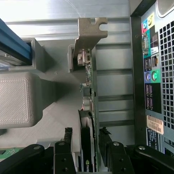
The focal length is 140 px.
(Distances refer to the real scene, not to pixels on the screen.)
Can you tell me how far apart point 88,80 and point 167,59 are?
0.088 m

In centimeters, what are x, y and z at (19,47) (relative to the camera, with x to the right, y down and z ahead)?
(-6.5, -3.8, 13.3)

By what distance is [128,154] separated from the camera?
0.097 m

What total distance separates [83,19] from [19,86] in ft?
0.185

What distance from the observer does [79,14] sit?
217 mm

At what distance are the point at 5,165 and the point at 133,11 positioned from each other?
0.718 ft

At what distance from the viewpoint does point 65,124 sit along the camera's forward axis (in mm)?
212

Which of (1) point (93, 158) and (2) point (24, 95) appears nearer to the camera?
(2) point (24, 95)

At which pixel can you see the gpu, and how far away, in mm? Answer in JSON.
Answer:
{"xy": [91, 83], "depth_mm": 137}

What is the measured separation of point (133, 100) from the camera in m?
0.218

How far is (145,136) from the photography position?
20.9cm

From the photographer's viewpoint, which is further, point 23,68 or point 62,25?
point 62,25

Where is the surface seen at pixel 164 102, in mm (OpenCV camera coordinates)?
(88, 17, 167)

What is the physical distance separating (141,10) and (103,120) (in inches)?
6.41

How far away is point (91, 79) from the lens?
135 millimetres

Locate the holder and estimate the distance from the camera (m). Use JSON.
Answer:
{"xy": [7, 98], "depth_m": 0.068}

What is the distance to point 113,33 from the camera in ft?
0.726

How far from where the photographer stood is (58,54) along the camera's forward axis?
21.0 cm

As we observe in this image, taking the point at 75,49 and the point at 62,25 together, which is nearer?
the point at 75,49
